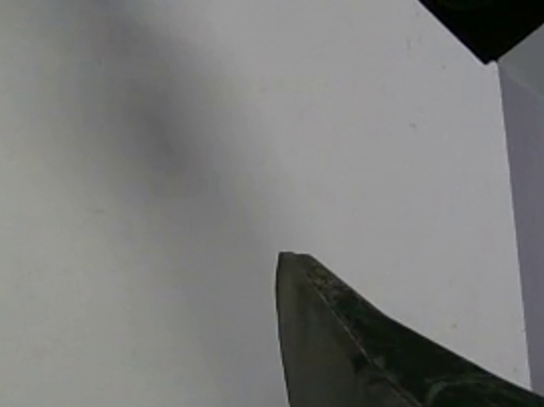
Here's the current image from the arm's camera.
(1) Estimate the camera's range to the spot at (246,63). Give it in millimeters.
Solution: 522
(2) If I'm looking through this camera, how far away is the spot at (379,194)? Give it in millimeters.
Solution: 635
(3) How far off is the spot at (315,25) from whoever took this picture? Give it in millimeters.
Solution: 591
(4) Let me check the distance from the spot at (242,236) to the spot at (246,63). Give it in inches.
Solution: 4.5
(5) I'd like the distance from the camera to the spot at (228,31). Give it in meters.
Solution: 0.512
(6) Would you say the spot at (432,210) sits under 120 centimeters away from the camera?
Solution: yes
